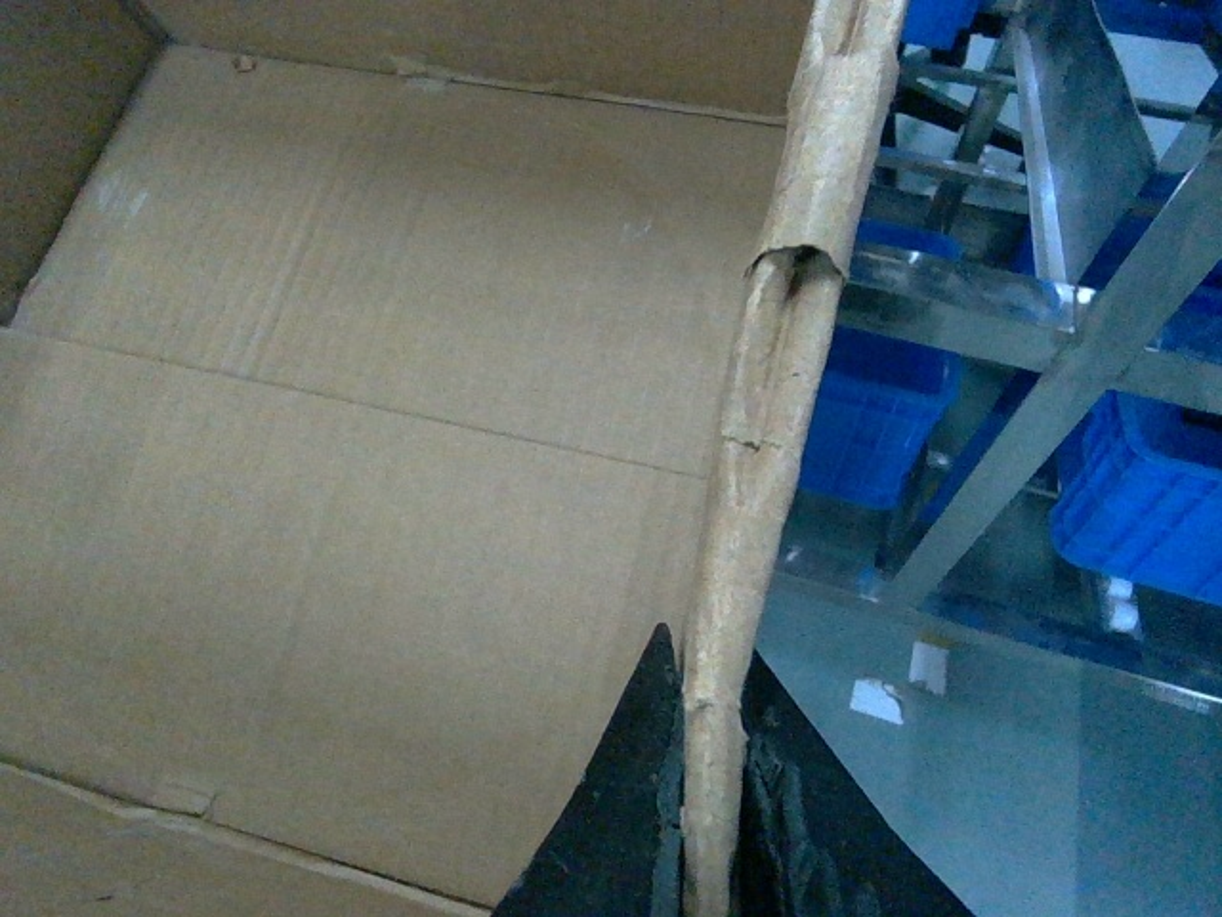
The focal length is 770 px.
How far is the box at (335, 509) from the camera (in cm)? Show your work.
Real size ≈ 29.6 cm
Endpoints: (268, 843), (423, 80)
Size in the image = √((423 - 268)² + (843 - 80)²) = 779 px
Distance = focal length × real size / size in the image = 770 × 29.6 / 779 = 29.3 cm
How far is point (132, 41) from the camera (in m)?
0.323
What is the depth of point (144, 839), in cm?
23.5
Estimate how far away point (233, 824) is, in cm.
24.5
